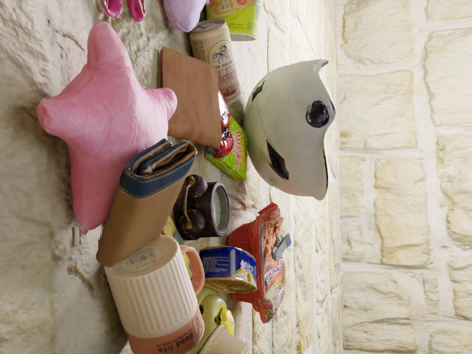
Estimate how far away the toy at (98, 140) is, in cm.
52.6
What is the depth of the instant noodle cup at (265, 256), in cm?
100.6
